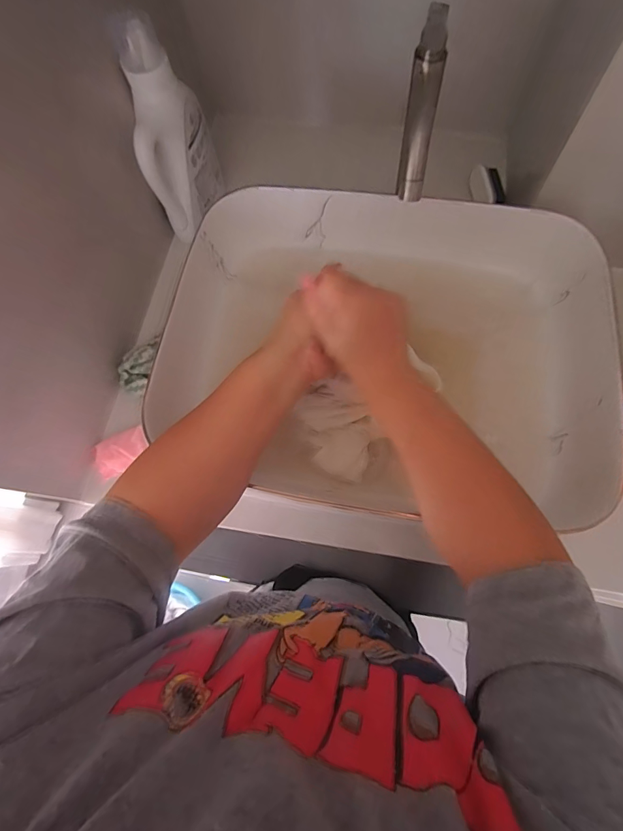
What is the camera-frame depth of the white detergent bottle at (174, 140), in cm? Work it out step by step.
Edges: (116, 13), (192, 240)
Physical size parallel to the image plane ~ 32.9 cm
Size in the image = sqrt((192 - 116)**2 + (240 - 13)**2) = 239 px
Focal length ~ 390 px
Depth = focal length * physical size / size in the image = 390 * 32.9 / 239 = 53.7 cm
